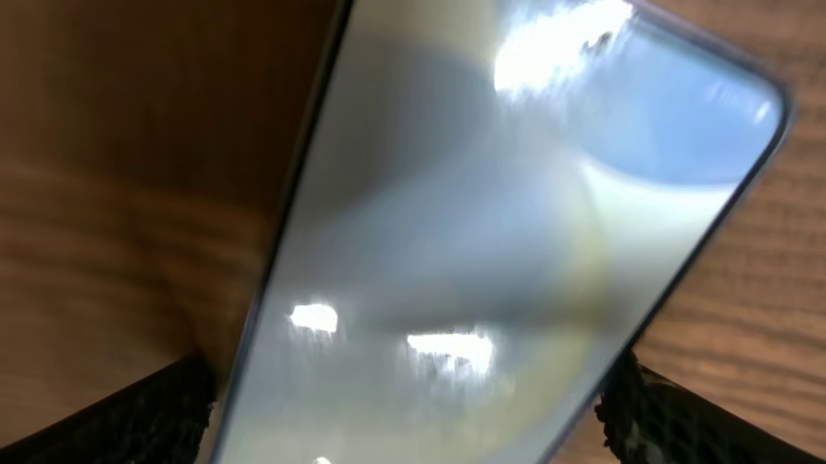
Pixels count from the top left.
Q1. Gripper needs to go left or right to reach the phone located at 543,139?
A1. Going by the photo, right.

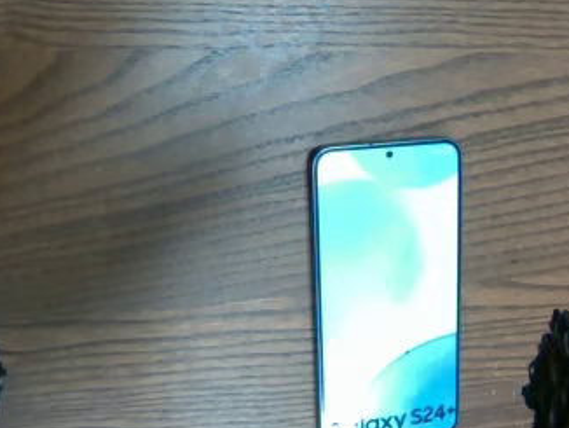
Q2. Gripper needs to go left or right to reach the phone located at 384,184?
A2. Going by the photo, right.

